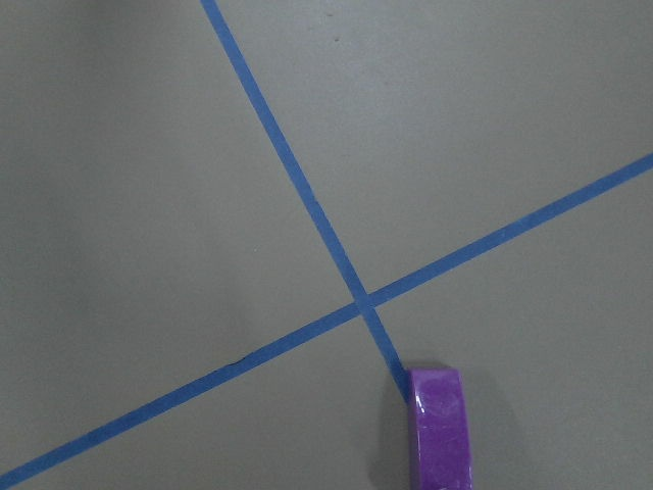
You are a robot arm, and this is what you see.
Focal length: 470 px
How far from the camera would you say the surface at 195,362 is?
32.2cm
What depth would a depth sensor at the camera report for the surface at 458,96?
34.6cm
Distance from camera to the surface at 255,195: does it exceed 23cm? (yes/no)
Yes
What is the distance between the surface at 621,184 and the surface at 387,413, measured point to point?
22.9cm
